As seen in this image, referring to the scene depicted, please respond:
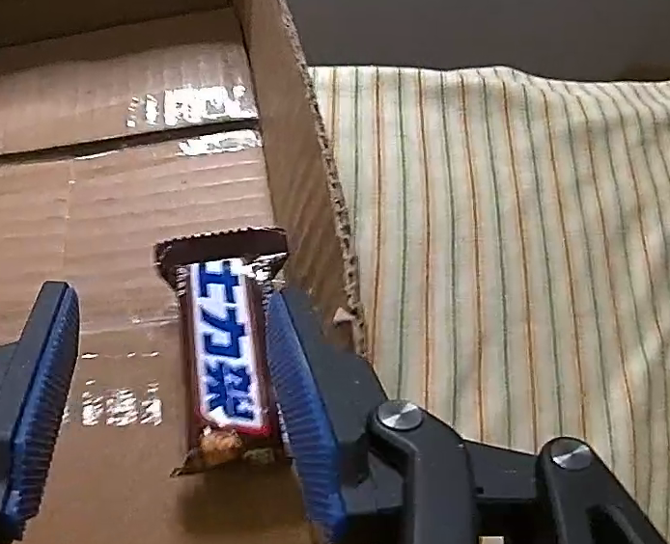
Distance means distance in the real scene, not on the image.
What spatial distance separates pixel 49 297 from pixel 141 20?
20.5cm

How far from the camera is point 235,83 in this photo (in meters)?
0.238

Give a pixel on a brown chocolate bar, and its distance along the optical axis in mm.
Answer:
(227, 353), 159 mm

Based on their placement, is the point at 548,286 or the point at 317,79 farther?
the point at 317,79

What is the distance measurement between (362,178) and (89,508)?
149mm

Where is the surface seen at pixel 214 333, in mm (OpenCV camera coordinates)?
(-33, 17, 163)

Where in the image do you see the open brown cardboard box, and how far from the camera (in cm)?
(87,160), 21.9 cm

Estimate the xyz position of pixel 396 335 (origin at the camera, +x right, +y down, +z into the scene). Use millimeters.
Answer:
(21, 21, 197)

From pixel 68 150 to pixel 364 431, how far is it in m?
0.191

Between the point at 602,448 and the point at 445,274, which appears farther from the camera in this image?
the point at 445,274

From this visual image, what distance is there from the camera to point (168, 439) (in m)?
0.169

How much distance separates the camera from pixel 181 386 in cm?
17.7

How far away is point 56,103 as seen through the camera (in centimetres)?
23.2

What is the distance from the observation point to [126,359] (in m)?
0.180

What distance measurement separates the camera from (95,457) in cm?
16.5

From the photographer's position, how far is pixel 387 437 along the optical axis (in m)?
0.083

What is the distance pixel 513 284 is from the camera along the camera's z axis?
207 millimetres

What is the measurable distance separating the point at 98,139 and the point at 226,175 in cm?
5.7

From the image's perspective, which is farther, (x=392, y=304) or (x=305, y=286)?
(x=392, y=304)
